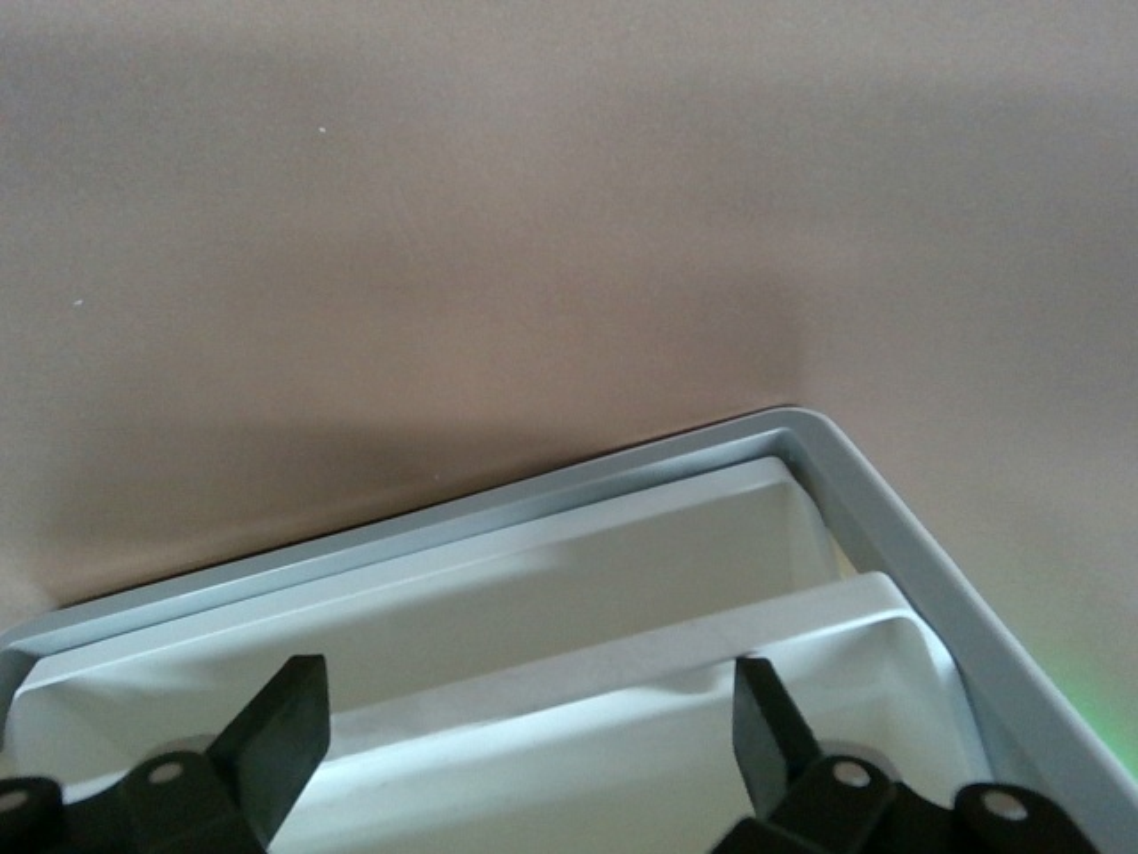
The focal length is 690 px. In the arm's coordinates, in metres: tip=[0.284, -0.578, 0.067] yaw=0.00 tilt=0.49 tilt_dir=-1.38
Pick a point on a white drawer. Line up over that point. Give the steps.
White drawer: at (587, 589)
Going straight down, the gripper lands at: (531, 695)
Offset right in the image: about 0.020 m
Offset up in the image: about -0.015 m (measured in the arm's xy plane; from this camera angle, the point appears above the landing spot)
Image right, in the arm's axes = (cos(yaw), sin(yaw)) = (cos(0.00), sin(0.00)) = (1.000, 0.000)
Image up, in the arm's axes = (-sin(yaw), cos(yaw)) = (0.000, 1.000)
Move = offset right * image right + offset up * image up = 0.020 * (1.000, 0.000) + (-0.015) * (0.000, 1.000) = (0.020, -0.015) m
New position = tip + move = (0.284, -0.578) + (0.020, -0.015) = (0.304, -0.593) m
Length of the move = sqrt(0.020^2 + (-0.015)^2) = 0.025 m
Lined up already (within 0.02 m)? 0.025 >= 0.02, so no
